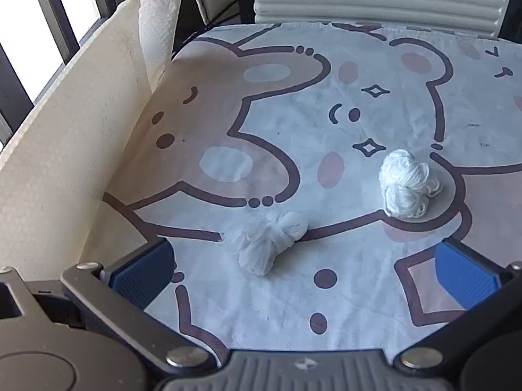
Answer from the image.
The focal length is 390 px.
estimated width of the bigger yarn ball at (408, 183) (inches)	2.3
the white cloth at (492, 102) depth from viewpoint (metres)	0.498
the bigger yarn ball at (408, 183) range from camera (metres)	0.361
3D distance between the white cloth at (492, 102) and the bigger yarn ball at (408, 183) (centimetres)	23.3
